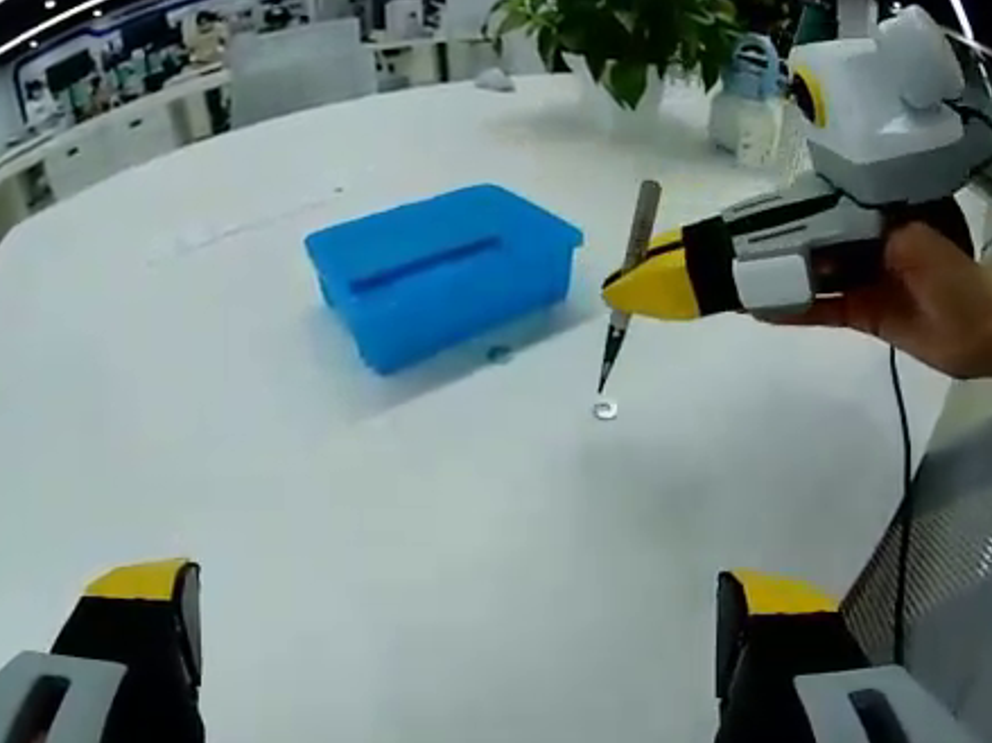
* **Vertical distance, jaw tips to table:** 8.9 cm
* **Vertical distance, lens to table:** 20.8 cm
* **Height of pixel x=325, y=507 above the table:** 0.0 cm
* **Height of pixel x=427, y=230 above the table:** 2.9 cm
